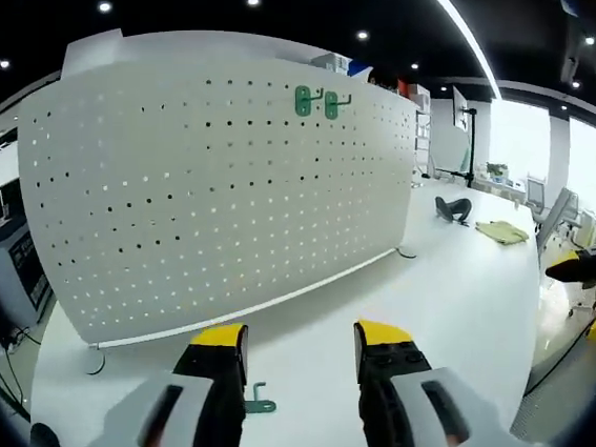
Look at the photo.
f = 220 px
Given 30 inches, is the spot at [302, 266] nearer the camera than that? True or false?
true
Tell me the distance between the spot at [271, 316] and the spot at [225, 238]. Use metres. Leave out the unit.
0.148
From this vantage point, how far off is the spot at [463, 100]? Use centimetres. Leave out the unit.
143.6
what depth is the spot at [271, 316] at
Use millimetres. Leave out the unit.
331
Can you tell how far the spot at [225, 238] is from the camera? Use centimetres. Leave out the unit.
27.6
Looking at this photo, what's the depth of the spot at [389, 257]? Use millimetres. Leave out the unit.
504
